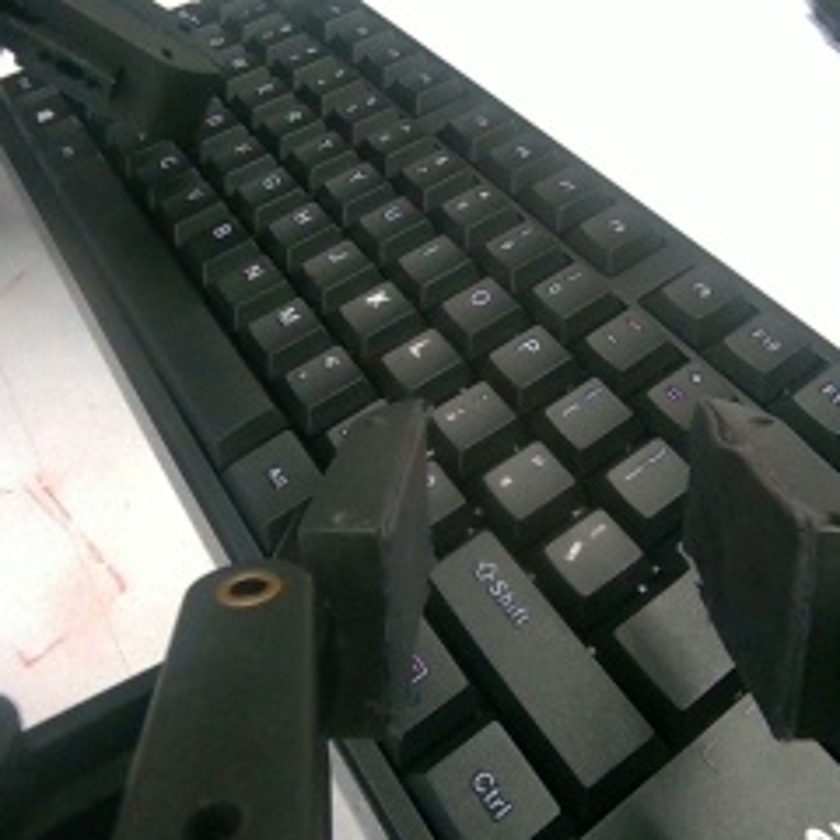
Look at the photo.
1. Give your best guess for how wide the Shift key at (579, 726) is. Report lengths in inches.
The Shift key at (579, 726): about 0.7 in.
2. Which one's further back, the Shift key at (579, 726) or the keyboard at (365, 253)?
My answer is the keyboard.
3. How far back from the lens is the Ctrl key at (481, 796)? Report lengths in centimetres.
Approximately 11.6 cm.
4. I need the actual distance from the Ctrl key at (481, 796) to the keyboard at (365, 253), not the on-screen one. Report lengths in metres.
It's about 0.130 m.
